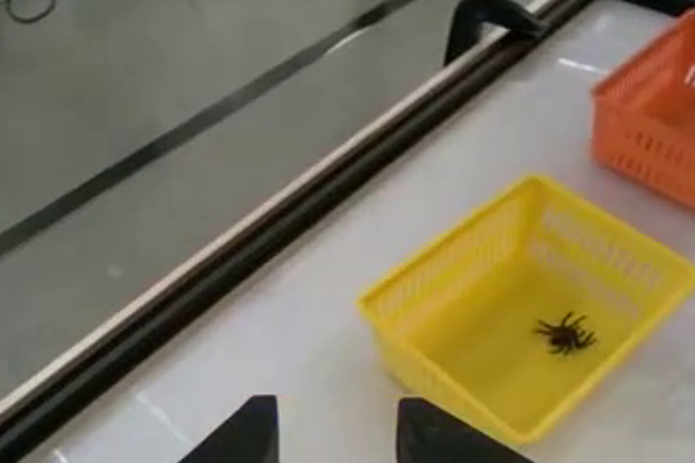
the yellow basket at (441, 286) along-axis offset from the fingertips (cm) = 28
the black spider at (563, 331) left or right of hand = right
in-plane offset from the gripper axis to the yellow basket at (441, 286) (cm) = right: 8, down: 6
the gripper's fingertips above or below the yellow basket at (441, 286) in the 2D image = below
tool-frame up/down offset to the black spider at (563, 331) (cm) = down: 9
